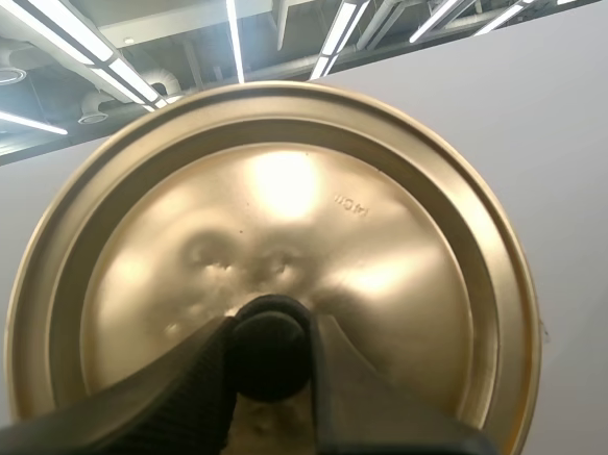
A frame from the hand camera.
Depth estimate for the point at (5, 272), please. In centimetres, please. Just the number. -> 44
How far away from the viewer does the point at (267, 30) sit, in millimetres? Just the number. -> 3499
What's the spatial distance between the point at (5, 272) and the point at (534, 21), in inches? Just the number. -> 26
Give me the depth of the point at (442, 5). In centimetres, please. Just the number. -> 340
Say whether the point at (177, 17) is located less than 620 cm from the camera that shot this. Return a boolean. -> true
